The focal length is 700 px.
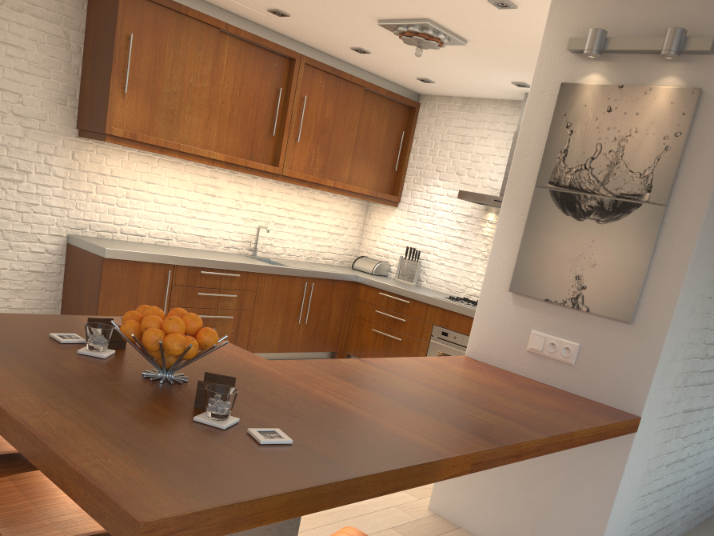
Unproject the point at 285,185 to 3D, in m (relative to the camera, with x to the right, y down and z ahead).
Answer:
(-0.71, -0.80, 7.15)

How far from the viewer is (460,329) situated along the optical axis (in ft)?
20.8

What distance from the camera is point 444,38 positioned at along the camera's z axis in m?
5.05

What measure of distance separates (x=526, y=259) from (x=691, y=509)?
2.08m

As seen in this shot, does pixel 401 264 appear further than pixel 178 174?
Yes

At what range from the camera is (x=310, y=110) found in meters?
6.65

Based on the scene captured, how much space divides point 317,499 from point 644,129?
2389 millimetres

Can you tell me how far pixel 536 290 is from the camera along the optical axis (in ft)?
11.4

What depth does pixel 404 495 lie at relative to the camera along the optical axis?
13.0 ft

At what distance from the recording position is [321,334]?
7054 mm

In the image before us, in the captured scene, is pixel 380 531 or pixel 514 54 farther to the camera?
pixel 514 54

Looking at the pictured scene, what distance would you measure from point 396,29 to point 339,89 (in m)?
1.74

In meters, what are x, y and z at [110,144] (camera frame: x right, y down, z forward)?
(-1.95, -0.95, 5.81)

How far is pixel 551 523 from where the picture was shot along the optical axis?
3.30 metres

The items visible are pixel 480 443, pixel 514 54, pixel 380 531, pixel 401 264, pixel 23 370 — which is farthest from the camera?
pixel 401 264

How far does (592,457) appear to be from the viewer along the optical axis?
10.5ft

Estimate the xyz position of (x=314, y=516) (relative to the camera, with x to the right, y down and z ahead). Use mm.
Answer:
(-221, 1272, 3450)

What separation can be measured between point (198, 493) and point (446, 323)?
203 inches

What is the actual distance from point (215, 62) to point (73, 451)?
481 cm

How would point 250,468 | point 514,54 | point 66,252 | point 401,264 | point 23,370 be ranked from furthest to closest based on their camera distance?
1. point 401,264
2. point 66,252
3. point 514,54
4. point 23,370
5. point 250,468

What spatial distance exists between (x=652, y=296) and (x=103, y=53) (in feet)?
13.7

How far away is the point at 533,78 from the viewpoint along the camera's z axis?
3.63 metres

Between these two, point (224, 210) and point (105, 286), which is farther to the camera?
point (224, 210)
